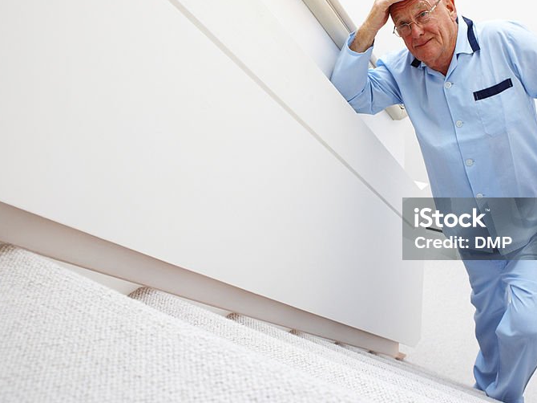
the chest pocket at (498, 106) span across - 0.11 m
